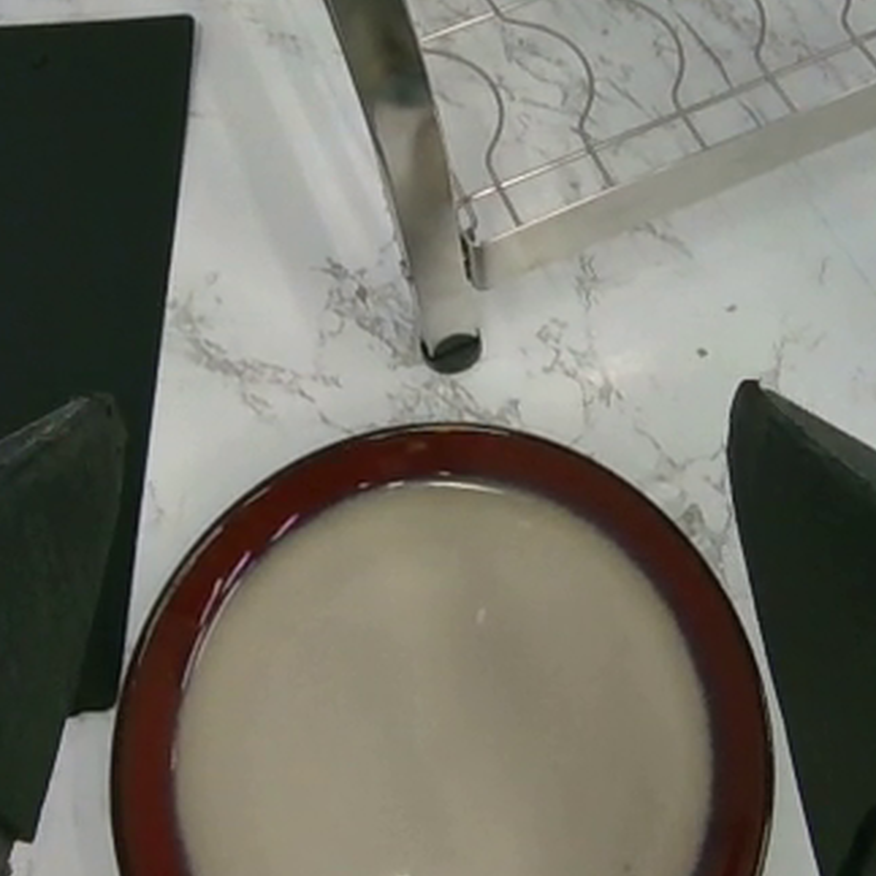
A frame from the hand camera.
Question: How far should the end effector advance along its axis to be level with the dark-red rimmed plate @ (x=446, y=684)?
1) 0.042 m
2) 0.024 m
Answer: 1)

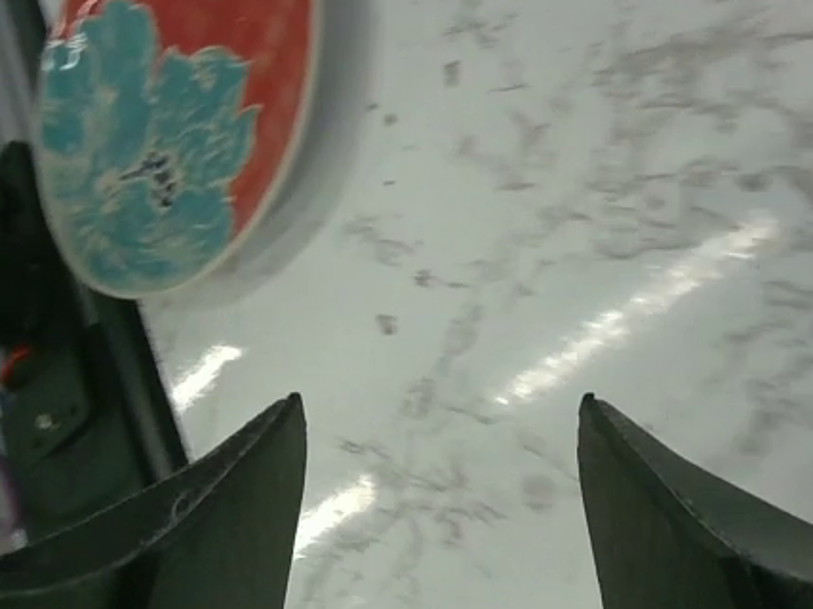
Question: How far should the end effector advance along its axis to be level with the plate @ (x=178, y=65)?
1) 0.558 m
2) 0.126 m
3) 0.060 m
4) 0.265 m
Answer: 4)

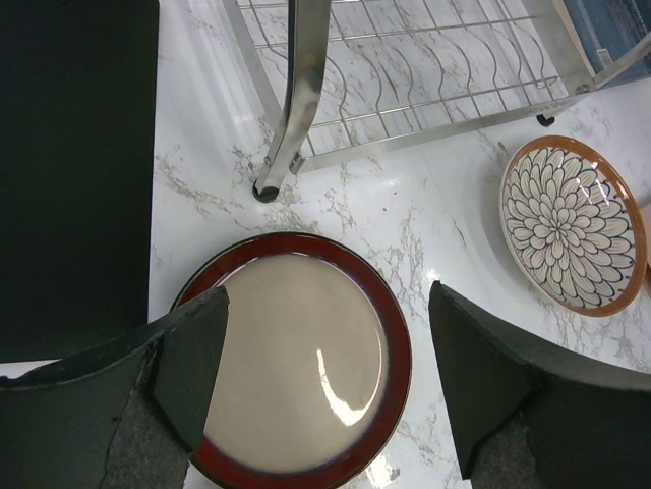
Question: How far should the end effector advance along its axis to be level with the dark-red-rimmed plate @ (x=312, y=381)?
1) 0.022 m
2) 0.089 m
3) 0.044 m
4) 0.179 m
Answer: 3)

